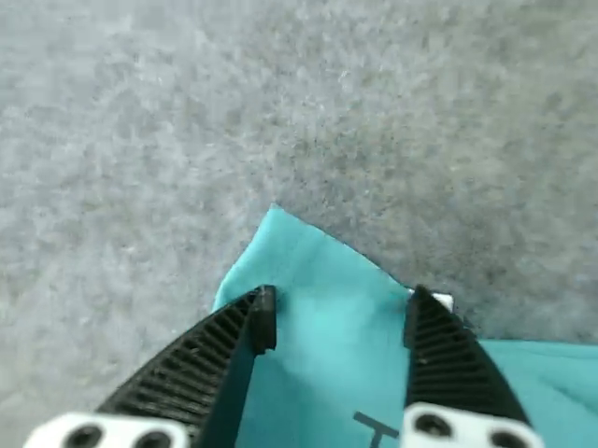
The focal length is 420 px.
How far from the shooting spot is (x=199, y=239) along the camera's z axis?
0.421 feet

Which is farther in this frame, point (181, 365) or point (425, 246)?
point (425, 246)

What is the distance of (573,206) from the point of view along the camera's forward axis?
0.410 feet

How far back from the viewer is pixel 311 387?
0.134 metres

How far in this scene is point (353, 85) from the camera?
11.5cm

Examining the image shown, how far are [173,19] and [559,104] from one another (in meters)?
0.106

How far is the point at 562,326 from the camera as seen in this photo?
13.7 cm

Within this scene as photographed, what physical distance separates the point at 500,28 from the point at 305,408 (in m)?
0.123

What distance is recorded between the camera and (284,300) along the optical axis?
0.128 meters

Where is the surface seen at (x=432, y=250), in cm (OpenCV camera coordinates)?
(4.3, 0.9, 12.9)

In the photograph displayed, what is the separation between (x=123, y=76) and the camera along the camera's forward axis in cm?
11.5

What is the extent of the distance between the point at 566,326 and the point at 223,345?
0.111 metres

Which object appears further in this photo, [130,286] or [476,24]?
[130,286]

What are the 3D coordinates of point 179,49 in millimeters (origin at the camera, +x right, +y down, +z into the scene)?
(-29, -46, 113)

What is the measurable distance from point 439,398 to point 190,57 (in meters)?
0.101

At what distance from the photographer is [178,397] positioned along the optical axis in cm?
8.4

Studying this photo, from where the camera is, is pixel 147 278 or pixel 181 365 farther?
pixel 147 278

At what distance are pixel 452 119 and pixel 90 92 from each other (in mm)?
100

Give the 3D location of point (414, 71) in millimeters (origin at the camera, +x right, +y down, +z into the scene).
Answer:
(33, -40, 114)

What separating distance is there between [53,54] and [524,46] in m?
0.125

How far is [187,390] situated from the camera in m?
0.086
